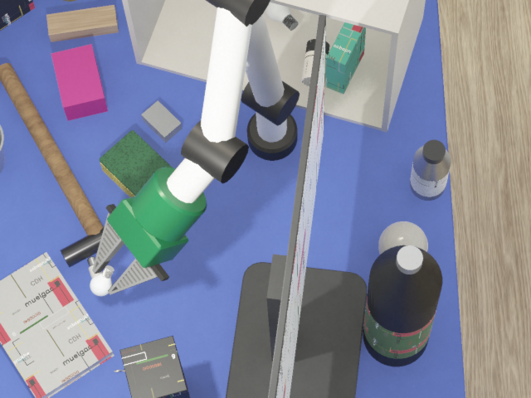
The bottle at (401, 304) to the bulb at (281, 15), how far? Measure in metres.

0.56 m

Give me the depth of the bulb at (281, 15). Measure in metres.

2.20 m

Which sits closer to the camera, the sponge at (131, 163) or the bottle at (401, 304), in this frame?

the bottle

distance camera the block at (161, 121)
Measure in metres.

2.16 m

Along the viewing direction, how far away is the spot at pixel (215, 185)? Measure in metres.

2.14 m

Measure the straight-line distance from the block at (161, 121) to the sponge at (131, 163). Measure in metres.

0.08 m

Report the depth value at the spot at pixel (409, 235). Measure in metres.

2.04 m

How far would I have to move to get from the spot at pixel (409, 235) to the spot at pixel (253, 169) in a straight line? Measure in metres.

0.25 m

